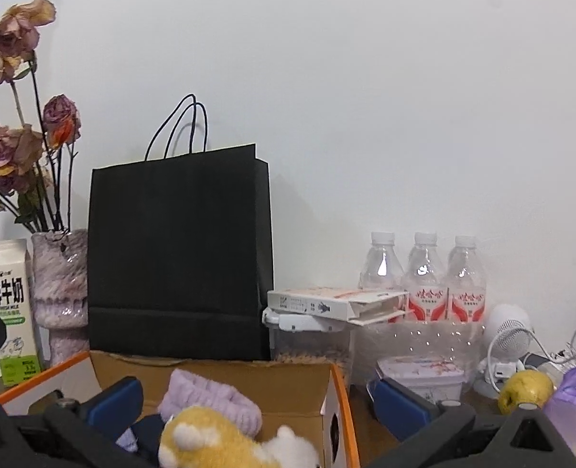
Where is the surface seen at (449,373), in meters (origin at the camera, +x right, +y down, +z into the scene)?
(0.196, 0.157, 0.370)

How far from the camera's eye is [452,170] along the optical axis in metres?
0.504

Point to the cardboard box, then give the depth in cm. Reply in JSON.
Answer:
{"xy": [297, 385], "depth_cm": 39.4}

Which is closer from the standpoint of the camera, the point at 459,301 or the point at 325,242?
the point at 459,301

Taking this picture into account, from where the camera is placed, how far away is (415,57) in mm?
515

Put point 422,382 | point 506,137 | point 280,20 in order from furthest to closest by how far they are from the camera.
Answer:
point 280,20, point 506,137, point 422,382

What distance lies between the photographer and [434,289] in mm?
453

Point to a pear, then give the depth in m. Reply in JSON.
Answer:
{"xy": [524, 389], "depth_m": 0.314}

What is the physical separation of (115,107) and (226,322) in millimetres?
454

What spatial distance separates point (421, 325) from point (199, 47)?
1.894ft

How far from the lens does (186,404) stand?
0.290 m

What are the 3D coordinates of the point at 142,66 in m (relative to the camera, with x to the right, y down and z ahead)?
(-0.259, -0.325, 0.573)

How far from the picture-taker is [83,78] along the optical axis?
0.589 m

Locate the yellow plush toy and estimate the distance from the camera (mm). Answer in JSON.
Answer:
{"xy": [220, 449], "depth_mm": 203}

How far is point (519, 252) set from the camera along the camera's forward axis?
486mm

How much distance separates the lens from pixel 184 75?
1.843 feet

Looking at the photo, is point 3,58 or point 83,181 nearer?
point 3,58

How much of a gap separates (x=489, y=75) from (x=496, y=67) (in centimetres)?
2.8

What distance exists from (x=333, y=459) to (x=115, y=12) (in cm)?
85.3

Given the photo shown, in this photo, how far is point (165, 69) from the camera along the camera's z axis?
0.567 meters
